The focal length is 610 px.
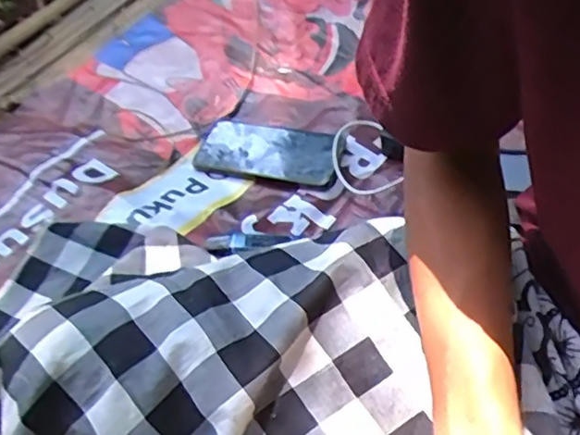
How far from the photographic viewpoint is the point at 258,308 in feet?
1.359

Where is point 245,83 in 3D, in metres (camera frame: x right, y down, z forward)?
(-0.059, -0.178, 0.825)

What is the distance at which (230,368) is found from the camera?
385 mm

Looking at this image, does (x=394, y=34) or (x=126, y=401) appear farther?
(x=126, y=401)

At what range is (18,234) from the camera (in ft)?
2.292

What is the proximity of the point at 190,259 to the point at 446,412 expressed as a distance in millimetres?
330

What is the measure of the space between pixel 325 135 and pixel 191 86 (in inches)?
8.92

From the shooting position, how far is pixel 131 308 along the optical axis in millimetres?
420

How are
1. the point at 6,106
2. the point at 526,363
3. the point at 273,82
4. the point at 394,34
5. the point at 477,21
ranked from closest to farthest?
the point at 477,21, the point at 394,34, the point at 526,363, the point at 273,82, the point at 6,106

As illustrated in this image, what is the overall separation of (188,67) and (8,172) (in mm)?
271

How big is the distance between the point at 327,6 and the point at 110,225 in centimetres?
47.2

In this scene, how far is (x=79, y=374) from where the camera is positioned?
396mm

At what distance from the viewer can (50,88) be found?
0.915m

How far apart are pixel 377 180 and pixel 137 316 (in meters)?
0.346

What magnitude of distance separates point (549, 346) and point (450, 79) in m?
0.191

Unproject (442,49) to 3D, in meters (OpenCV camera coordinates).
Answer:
(0.074, -0.081, 0.293)

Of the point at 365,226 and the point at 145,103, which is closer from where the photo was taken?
the point at 365,226

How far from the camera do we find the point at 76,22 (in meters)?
1.036

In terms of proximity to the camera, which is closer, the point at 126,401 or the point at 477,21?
the point at 477,21

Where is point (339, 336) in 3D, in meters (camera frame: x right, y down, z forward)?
(0.033, 0.079, 0.409)

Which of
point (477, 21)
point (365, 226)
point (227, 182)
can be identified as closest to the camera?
point (477, 21)

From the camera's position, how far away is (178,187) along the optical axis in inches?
27.78

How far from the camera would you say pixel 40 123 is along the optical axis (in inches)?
32.34
